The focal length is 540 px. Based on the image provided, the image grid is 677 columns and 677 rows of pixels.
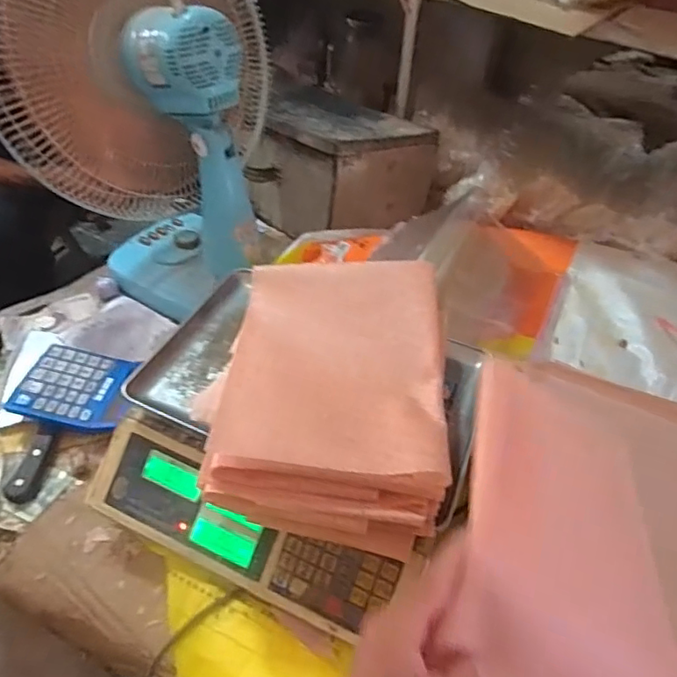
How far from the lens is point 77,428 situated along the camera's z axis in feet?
2.198

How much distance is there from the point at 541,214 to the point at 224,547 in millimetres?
802

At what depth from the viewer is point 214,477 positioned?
0.423 m

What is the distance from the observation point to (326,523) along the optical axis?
1.403ft

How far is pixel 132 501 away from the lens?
0.543 metres

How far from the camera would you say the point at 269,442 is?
1.389 ft

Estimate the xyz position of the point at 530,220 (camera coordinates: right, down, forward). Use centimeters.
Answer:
(35.3, -21.7, 99.6)

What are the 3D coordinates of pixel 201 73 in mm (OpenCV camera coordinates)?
(-161, -312, 637)

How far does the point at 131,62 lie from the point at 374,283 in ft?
1.411

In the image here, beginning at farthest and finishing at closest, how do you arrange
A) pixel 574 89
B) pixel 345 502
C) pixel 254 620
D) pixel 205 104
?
pixel 574 89 → pixel 205 104 → pixel 254 620 → pixel 345 502

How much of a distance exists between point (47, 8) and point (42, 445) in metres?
0.521

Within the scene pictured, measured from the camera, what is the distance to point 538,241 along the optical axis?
2.987 ft

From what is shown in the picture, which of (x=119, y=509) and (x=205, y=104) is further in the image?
(x=205, y=104)

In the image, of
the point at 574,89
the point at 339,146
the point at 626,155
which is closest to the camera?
the point at 339,146

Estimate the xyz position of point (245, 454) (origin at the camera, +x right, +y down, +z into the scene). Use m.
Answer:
(-0.071, 0.089, 0.413)

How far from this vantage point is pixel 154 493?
53.9cm

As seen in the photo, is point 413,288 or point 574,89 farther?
point 574,89

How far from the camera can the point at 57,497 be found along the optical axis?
2.070 feet

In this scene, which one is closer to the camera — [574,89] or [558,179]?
[558,179]

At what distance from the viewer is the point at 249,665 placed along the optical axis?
0.470m

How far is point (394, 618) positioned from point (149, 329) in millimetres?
642

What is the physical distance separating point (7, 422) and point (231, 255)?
0.372m

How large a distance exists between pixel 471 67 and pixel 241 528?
125.6 centimetres
